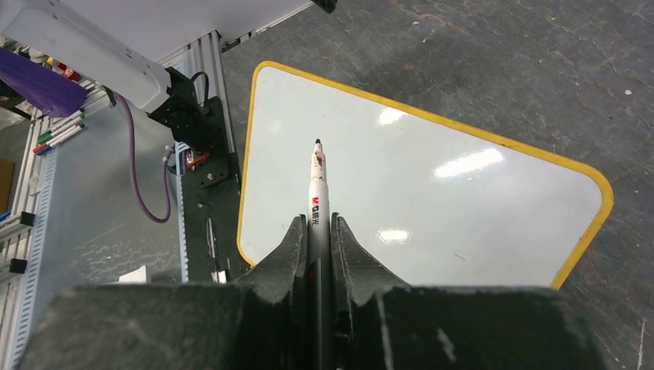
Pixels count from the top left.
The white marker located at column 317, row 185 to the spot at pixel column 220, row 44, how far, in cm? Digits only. 74.4
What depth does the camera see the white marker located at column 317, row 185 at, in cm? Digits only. 15.2
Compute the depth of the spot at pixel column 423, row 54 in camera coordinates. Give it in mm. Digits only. 552
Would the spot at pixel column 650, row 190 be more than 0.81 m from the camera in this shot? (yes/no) No
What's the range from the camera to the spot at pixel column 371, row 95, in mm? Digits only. 302
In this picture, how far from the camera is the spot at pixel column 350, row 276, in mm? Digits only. 82
